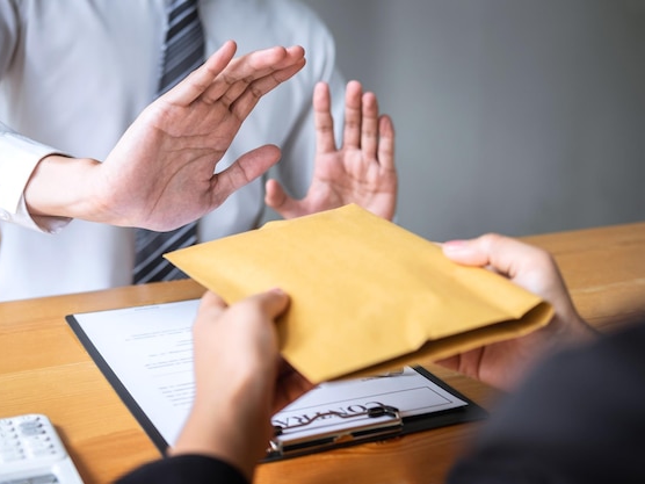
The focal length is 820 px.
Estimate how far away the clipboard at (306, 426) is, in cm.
75.0
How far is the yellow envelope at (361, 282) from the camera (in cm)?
57.8
